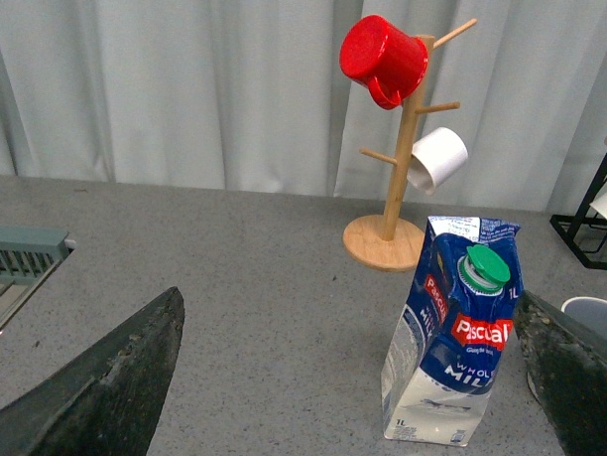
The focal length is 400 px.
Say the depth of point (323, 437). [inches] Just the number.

14.0

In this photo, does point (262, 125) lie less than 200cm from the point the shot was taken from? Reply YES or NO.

YES

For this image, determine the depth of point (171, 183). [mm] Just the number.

731

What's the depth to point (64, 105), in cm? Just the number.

66.4

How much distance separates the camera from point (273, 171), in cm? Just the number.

70.8

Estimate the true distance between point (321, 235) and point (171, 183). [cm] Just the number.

30.9

